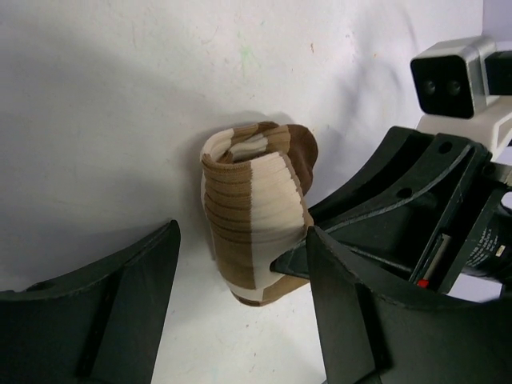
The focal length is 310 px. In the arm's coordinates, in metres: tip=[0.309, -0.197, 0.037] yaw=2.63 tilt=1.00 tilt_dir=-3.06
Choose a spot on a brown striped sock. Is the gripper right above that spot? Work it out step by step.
Brown striped sock: at (252, 208)
Where the gripper would land: (242, 231)
Gap right in the image ≈ 0.000 m
Gap up in the image ≈ 0.014 m
Image right, in the arm's axes = (cos(yaw), sin(yaw)) = (cos(2.63), sin(2.63)) = (-0.872, 0.490)
Image up, in the arm's axes = (-sin(yaw), cos(yaw)) = (-0.490, -0.872)
Move = gap right × image right + gap up × image up = 0.000 × (-0.872, 0.490) + 0.014 × (-0.490, -0.872) = (-0.007, -0.012) m
New position = tip + move = (0.309, -0.197) + (-0.007, -0.012) = (0.302, -0.209) m
Distance to move = √((-0.007)² + (-0.012)²) = 0.014 m
Lined up (within 0.02 m)? 0.014 < 0.02, so yes
